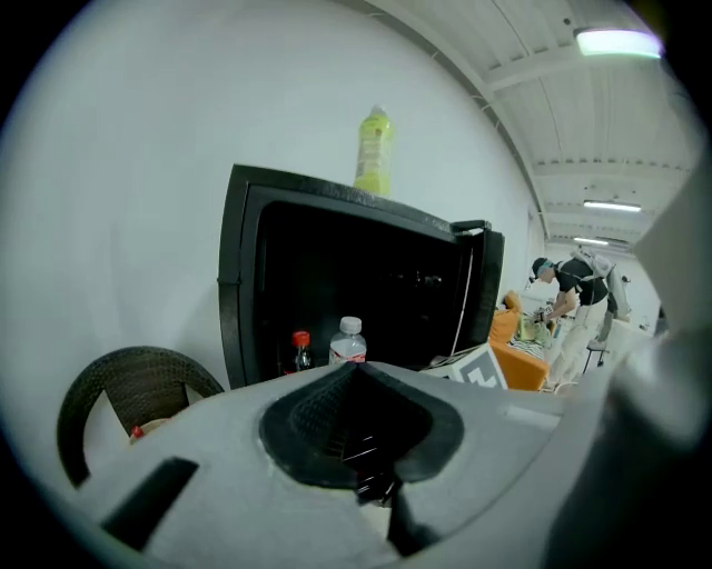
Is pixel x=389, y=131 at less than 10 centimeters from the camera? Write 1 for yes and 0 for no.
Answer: 0
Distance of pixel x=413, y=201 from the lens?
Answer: Somewhere near 72.2 centimeters.
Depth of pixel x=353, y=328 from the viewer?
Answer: That's 31.0 centimeters.
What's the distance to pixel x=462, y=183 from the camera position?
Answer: 90.5 centimeters from the camera.
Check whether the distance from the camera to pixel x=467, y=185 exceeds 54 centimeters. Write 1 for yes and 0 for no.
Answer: 1
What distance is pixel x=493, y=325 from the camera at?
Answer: Roughly 109.4 centimeters.
